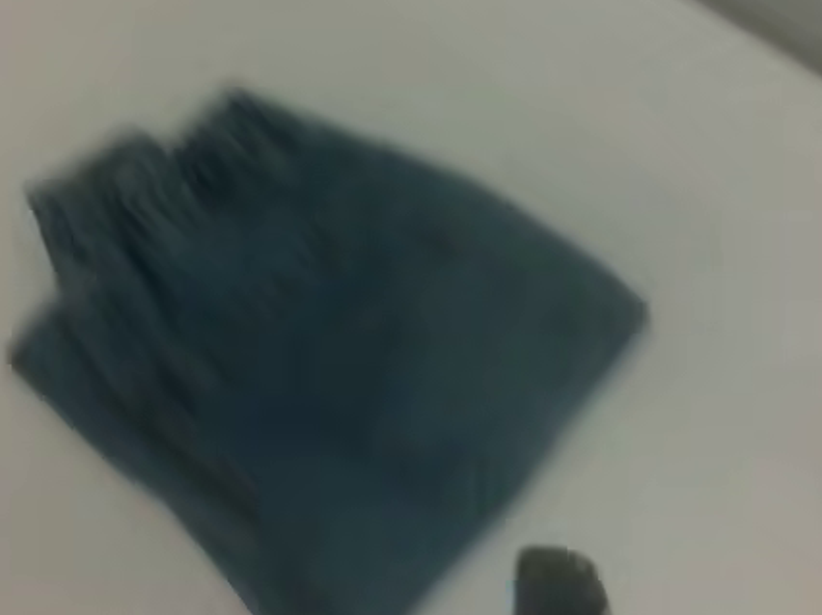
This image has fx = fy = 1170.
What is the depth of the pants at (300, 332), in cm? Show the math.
Actual span ≈ 29.3 cm
Endpoints: (98, 152), (501, 512)
Span in the image = √((501 - 98)² + (512 - 152)²) = 540 px
Distance from the camera = focal length · actual span / span in the image = 1170 · 29.3 / 540 = 63.5 cm
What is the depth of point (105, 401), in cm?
59.9
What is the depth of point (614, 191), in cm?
69.1
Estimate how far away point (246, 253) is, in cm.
63.6
